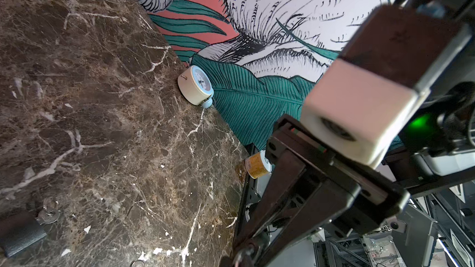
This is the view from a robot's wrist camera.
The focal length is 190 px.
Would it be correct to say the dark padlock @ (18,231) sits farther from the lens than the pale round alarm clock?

no

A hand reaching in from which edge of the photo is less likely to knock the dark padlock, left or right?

right

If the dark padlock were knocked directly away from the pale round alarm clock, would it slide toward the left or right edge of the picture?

left

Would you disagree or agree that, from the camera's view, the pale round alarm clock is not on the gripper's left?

disagree

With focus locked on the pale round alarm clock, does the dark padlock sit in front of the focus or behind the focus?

in front of the focus

